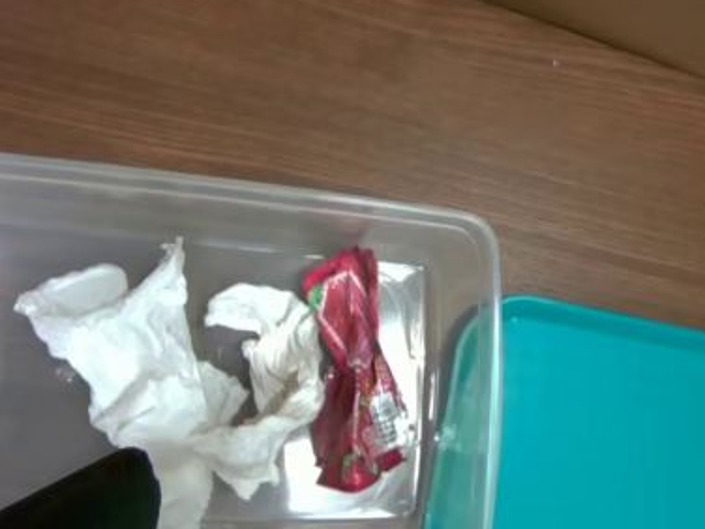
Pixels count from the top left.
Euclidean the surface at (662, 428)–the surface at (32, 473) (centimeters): 39.8
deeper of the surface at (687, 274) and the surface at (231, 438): surface at (687, 274)
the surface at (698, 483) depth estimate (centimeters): 40.6
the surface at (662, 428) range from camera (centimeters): 40.9
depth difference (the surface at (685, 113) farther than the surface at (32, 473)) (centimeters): 9.4
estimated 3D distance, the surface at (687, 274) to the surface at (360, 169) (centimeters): 26.0
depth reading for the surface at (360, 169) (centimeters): 41.6
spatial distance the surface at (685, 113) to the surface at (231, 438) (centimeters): 41.2
